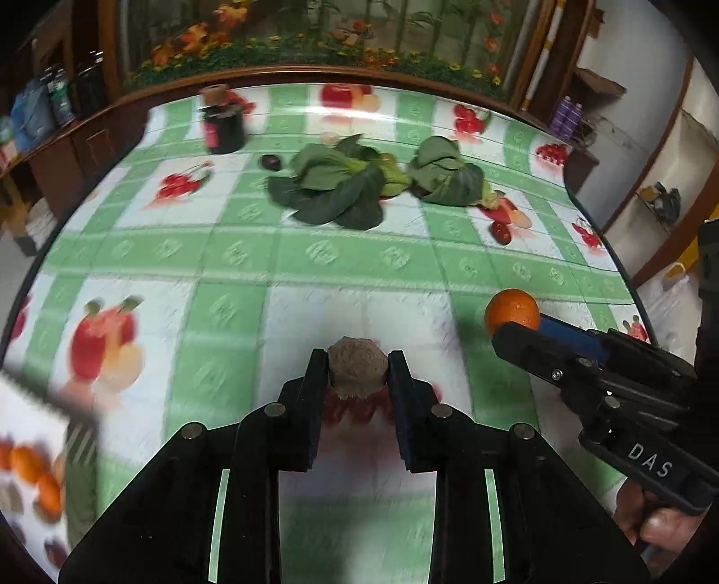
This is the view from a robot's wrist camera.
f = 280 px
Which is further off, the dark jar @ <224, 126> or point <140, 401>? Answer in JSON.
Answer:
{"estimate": "dark jar @ <224, 126>"}
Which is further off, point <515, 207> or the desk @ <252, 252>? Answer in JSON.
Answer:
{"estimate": "point <515, 207>"}
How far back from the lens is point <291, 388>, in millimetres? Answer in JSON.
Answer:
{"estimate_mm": 92}
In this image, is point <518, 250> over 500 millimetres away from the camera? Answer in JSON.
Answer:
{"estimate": false}
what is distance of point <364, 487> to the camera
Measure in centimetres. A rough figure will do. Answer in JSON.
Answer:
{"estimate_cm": 13}
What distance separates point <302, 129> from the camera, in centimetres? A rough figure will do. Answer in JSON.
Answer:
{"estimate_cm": 35}
